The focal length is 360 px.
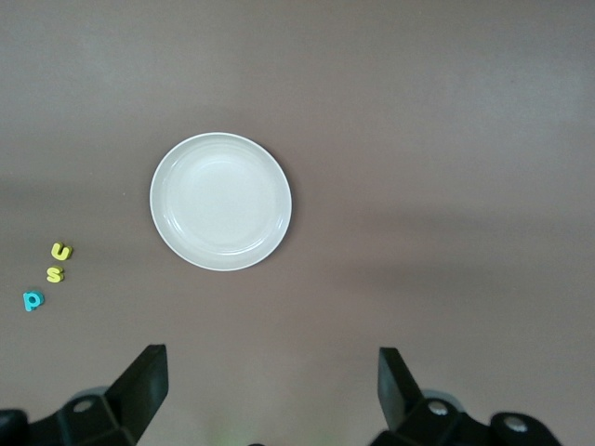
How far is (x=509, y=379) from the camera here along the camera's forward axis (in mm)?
615

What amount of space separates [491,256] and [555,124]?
21.1 cm

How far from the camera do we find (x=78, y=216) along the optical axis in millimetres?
533

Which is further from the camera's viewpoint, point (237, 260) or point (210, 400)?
point (210, 400)

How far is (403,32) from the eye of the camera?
0.477 m

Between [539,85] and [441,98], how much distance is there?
0.139 meters

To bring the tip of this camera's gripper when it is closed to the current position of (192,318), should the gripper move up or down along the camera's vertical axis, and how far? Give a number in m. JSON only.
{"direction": "down", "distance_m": 0.092}

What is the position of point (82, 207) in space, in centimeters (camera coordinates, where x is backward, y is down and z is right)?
(-53.0, -2.5, -32.3)

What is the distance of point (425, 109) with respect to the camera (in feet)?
1.646

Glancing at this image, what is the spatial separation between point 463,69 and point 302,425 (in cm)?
62.9

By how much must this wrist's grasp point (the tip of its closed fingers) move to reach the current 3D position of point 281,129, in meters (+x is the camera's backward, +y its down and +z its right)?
(-0.342, -0.193, -0.015)

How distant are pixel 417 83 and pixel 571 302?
435 mm

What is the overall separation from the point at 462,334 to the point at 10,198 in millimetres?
732

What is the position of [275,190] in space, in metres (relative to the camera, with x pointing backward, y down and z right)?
(-0.517, -0.049, -0.035)

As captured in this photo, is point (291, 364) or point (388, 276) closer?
point (388, 276)

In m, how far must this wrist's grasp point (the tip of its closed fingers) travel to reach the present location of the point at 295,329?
0.437

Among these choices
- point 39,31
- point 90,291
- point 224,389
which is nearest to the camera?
point 39,31

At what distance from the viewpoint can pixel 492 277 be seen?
1.861ft

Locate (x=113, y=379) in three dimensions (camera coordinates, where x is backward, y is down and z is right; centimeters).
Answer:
(-60.7, 26.5, -31.7)

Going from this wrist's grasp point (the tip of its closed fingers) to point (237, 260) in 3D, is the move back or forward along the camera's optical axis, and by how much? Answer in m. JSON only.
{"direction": "forward", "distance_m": 0.377}

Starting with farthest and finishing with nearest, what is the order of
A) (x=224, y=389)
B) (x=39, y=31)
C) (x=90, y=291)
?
1. (x=224, y=389)
2. (x=90, y=291)
3. (x=39, y=31)

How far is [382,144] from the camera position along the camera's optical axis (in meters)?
0.513

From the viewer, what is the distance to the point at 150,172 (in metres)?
0.518

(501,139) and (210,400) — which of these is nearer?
(501,139)

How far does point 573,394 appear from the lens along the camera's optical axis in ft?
2.044

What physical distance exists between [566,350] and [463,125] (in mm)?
426

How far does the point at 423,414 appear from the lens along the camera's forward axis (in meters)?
0.101
